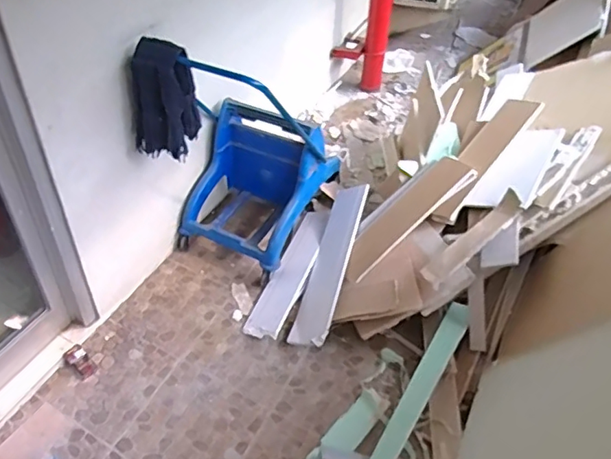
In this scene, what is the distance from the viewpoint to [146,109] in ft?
4.894

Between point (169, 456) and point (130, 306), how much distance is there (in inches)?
22.57

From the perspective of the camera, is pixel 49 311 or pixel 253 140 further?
pixel 253 140

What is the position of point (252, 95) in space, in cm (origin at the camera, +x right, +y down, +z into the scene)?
(-20.6, -51.1, 197.6)

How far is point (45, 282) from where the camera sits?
5.255 ft

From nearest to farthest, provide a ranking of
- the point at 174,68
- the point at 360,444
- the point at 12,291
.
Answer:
the point at 174,68, the point at 360,444, the point at 12,291

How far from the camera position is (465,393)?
1685 mm

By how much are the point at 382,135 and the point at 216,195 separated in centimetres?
99.3

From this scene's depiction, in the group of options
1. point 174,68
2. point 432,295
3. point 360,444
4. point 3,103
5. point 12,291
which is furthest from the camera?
point 12,291

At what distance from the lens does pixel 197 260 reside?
2074 mm

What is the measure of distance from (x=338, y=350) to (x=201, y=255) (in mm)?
655

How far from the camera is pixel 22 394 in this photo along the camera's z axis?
1.595 meters

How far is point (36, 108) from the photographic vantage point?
4.049 ft

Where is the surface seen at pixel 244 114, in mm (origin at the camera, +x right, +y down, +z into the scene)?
(-246, -454, 2049)

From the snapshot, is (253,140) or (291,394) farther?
(253,140)

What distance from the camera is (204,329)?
1833 mm

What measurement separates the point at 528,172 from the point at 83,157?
1419mm

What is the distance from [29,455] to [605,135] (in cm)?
206.8

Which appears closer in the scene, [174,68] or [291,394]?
[174,68]

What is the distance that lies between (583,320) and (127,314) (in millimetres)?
1396

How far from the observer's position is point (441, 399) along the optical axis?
1.623m

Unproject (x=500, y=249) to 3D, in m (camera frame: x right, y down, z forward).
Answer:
(0.590, 0.054, 1.753)

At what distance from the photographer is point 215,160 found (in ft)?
6.846
